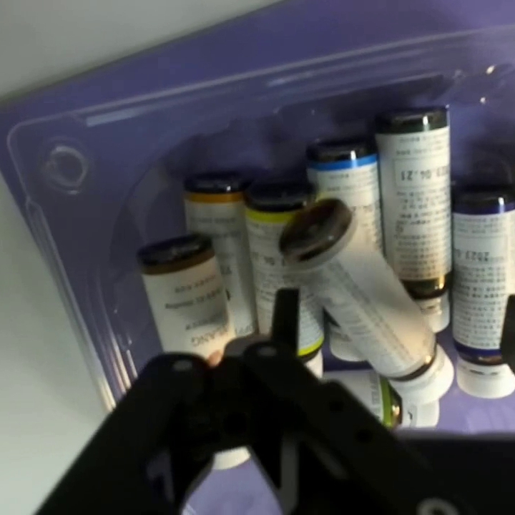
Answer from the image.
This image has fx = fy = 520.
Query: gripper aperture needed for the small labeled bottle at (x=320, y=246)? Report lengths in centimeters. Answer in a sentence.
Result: From the image, the width of the small labeled bottle at (x=320, y=246) is estimated at 2.3 centimeters.
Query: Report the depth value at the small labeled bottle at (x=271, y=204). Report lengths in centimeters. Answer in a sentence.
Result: The image puts the small labeled bottle at (x=271, y=204) at a depth of 16.0 centimeters.
